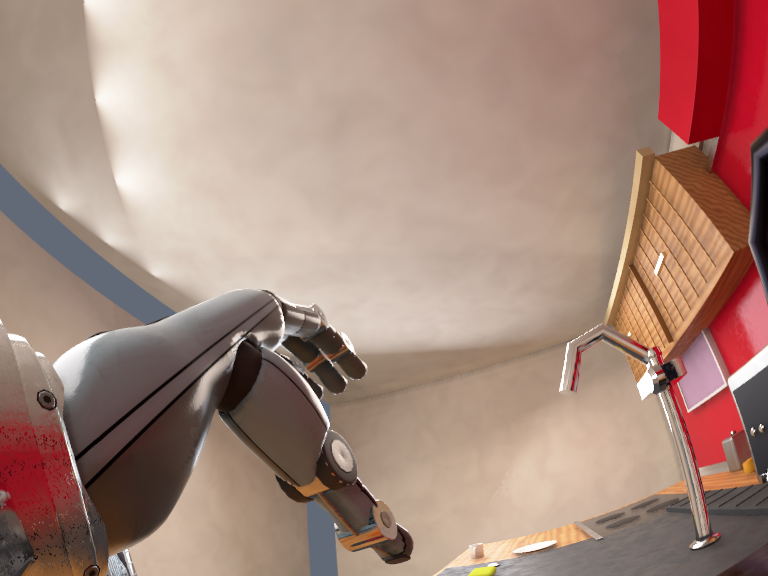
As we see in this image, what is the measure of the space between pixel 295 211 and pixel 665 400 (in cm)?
180.7

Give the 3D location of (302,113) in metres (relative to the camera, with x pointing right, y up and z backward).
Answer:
(-0.357, 0.764, -1.345)

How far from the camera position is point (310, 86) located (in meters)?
1.249

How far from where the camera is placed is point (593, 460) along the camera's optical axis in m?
2.629

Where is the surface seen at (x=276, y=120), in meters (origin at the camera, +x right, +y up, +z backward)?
(-0.478, 0.744, -1.354)

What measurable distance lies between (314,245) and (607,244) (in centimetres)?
209.9

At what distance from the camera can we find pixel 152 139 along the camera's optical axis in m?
1.296

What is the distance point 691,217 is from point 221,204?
239.5 cm

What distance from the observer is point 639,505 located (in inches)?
52.82

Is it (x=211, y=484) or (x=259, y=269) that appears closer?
(x=259, y=269)

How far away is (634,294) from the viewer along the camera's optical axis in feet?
6.825

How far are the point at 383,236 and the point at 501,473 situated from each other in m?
2.645

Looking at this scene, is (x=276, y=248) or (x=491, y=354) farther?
(x=491, y=354)

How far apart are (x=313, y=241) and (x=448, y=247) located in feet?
2.714

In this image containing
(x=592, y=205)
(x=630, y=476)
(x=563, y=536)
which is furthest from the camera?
(x=630, y=476)

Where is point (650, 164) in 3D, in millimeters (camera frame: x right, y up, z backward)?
(1377, 638, -1322)

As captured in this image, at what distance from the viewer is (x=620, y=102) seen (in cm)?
130.7

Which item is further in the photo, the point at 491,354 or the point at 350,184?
the point at 491,354

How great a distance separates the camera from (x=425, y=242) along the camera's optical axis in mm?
2061

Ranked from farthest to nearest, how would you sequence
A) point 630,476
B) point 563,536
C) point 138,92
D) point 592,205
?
point 630,476 > point 592,205 > point 563,536 > point 138,92

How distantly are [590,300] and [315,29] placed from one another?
3.009m

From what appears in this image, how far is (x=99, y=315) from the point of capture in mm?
2063

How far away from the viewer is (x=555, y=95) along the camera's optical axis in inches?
51.75
